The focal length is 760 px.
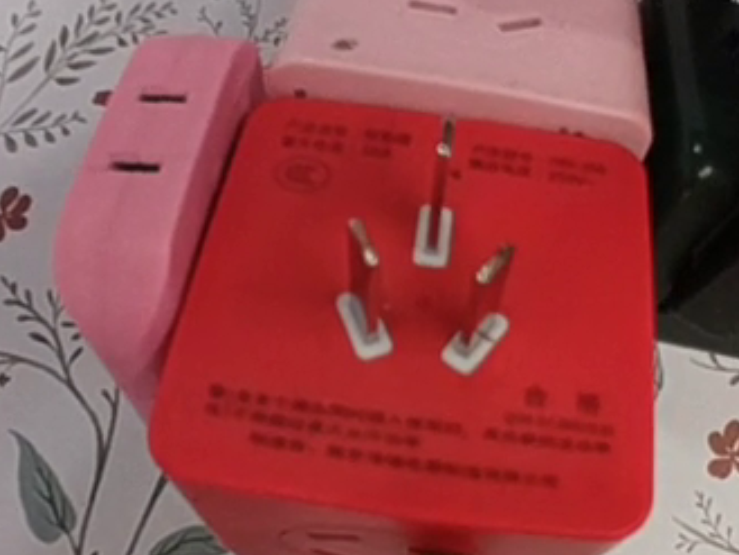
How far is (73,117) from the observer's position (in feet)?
0.75

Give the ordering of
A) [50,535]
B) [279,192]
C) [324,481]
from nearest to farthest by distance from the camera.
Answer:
[324,481] < [279,192] < [50,535]

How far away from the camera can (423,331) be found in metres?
0.09

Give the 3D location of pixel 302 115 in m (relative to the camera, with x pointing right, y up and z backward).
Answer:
(-0.010, 0.023, -0.109)

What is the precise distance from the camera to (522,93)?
107 millimetres

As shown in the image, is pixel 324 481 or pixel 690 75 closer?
pixel 324 481

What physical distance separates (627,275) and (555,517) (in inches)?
1.35

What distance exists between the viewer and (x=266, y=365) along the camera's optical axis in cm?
8.9

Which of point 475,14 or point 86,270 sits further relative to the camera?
point 475,14

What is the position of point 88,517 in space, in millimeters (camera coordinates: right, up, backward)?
(-75, -63, -188)

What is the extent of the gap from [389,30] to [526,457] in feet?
0.22

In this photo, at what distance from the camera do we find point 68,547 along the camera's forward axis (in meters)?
0.18

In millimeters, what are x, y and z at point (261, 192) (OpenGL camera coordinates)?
(-15, 11, -102)

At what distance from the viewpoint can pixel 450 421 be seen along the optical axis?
8.5 cm

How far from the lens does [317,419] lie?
0.09m

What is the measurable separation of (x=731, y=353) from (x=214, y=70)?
11.4 centimetres

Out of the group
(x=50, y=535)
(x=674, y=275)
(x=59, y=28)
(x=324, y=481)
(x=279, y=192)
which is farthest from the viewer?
(x=59, y=28)

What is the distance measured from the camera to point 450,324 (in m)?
0.09

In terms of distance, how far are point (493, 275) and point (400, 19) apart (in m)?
0.05

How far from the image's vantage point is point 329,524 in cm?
8.8

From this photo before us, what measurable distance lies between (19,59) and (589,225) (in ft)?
0.70

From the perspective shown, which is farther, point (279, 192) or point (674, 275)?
point (674, 275)

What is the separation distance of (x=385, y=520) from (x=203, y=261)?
0.04 metres
